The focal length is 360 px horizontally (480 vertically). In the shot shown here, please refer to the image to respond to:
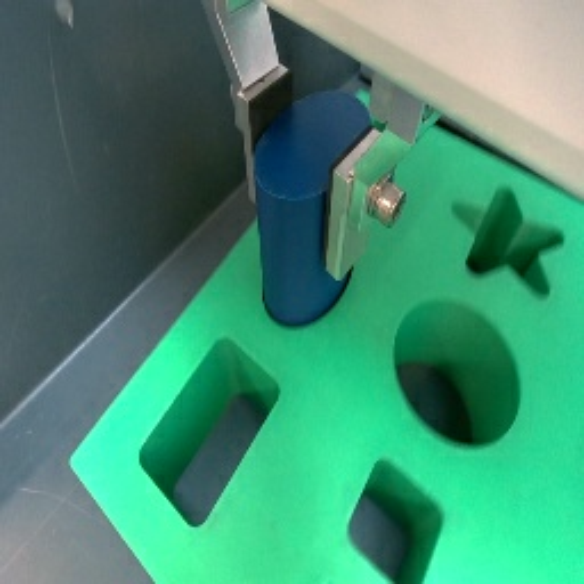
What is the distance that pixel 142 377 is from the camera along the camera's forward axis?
0.509 ft

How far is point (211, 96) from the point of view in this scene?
9.37 inches

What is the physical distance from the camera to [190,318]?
0.168 m

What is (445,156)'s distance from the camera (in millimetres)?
213

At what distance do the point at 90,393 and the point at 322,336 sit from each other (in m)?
0.141

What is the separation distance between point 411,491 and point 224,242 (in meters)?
0.170

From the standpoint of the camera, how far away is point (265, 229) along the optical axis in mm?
131

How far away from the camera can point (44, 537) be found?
0.174 meters

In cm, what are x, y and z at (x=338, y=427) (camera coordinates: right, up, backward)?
(2.2, -4.1, -14.4)

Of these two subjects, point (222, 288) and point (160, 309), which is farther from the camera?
point (160, 309)

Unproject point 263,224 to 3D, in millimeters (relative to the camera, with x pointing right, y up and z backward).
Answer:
(-8, 19, -131)

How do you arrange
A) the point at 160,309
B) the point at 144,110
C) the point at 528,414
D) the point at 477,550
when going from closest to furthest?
the point at 477,550 < the point at 528,414 < the point at 144,110 < the point at 160,309

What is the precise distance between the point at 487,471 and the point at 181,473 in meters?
0.140

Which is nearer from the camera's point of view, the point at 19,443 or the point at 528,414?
the point at 528,414

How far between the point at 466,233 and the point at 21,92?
225 millimetres

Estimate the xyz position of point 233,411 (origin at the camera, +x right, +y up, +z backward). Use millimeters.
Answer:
(-29, -50, -198)

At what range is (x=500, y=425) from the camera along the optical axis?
156 millimetres

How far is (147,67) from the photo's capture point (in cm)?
20.2

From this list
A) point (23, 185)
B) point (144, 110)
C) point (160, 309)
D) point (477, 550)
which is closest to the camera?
point (477, 550)

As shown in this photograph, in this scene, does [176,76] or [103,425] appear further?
[176,76]

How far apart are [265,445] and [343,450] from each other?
31 mm

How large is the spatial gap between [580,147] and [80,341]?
24.2 cm

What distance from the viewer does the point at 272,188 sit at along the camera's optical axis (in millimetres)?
118
